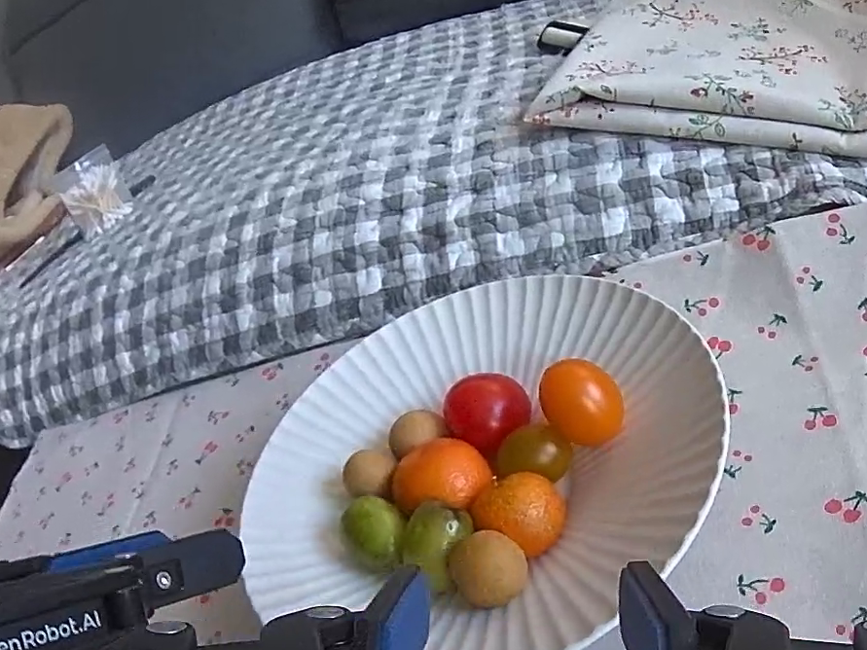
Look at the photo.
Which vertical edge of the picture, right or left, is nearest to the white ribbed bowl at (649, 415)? right
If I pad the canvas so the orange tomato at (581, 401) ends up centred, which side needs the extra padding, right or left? right
